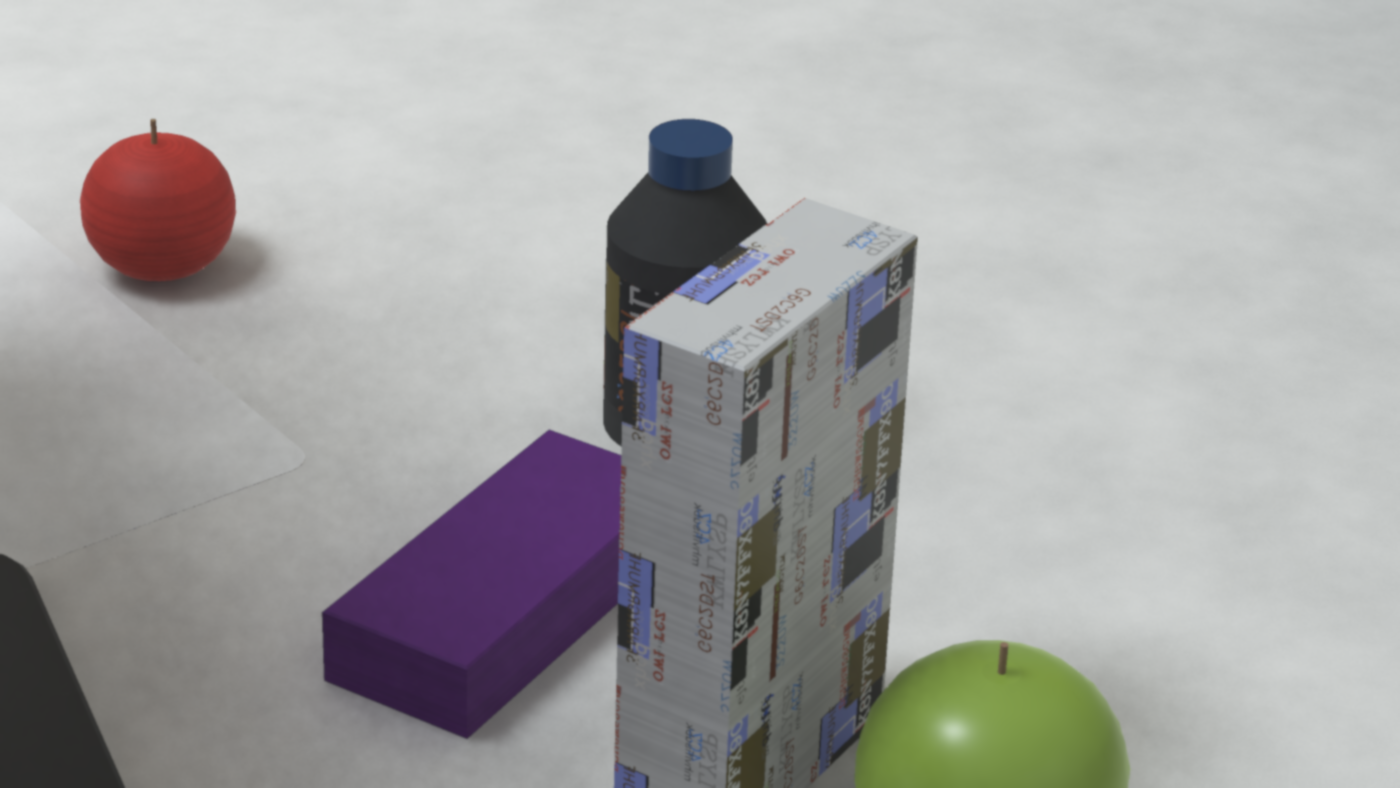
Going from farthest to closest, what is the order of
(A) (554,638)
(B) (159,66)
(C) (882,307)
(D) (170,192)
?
(B) (159,66) > (D) (170,192) > (A) (554,638) > (C) (882,307)

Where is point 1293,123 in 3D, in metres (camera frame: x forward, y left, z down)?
(1.488, -0.260, -0.119)

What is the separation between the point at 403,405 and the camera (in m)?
1.266

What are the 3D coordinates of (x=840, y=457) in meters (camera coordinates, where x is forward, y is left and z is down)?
(1.020, -0.042, 0.019)

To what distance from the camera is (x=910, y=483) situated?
4.041 feet

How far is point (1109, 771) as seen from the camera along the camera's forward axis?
1.001m

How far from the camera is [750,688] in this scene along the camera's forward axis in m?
1.017

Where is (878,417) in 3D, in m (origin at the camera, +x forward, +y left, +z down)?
(1.034, -0.054, 0.007)

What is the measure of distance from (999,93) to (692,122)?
325mm

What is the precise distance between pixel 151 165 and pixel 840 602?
0.391m

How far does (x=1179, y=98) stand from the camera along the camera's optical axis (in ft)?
4.939

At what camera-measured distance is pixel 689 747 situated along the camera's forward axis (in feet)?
3.366

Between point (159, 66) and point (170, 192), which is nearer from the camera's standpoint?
point (170, 192)

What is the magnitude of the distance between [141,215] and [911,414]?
0.305m

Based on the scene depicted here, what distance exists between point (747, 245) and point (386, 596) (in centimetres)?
19.1

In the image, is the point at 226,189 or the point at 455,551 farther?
the point at 226,189

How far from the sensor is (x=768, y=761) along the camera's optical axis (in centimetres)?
104.5

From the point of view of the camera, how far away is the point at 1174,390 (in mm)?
1293

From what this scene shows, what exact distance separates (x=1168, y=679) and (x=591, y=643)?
19.3 cm

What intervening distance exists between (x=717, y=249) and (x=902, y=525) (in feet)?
0.388

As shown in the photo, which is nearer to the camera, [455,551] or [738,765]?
[738,765]

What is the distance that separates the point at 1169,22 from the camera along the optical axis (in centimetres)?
157.2

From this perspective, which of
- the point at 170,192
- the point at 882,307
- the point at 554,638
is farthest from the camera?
the point at 170,192
